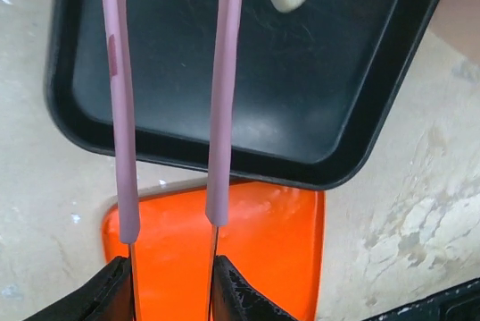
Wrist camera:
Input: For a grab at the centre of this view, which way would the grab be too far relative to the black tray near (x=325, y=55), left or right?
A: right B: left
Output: B
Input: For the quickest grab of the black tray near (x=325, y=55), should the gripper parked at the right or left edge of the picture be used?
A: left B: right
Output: B
